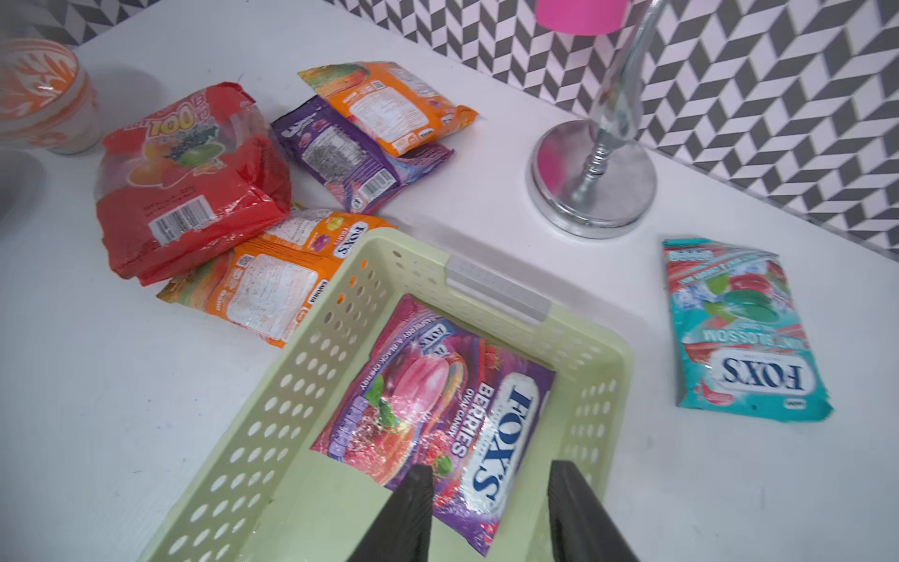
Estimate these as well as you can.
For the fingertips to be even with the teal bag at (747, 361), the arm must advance 17.2 centimetres.
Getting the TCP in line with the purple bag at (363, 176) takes 11.8 centimetres to the left and 4.1 centimetres up.
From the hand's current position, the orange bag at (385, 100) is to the left.
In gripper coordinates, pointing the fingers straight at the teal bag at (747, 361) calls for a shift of 25.1 centimetres to the right and 9.4 centimetres down.
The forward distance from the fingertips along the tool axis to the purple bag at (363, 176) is 28.9 centimetres.
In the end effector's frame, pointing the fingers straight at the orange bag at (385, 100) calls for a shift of 10.2 centimetres to the left and 11.1 centimetres up.
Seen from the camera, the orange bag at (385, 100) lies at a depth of 36.0 centimetres.
